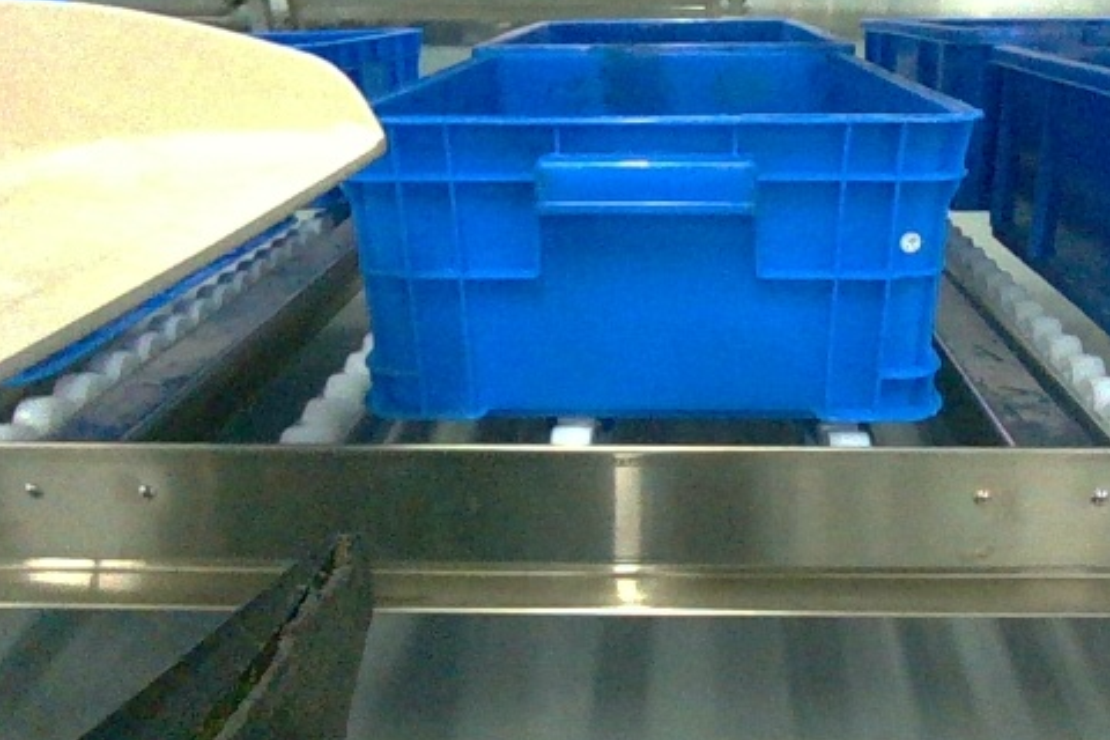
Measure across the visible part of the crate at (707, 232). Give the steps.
Real size ~ 29.9 cm
Edges: (357, 231), (944, 234)
Apparent size = sqrt((944 - 357)**2 + (234 - 231)**2) = 587 px
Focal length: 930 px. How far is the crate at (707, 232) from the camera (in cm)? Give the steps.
Depth = focal length * real size / apparent size = 930 * 29.9 / 587 = 47.4 cm
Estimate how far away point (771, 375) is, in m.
0.504
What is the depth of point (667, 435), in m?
0.527
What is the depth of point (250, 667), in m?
0.079
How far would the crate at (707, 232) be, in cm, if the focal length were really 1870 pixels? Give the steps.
Depth = focal length * real size / apparent size = 1870 * 29.9 / 587 = 95.3 cm
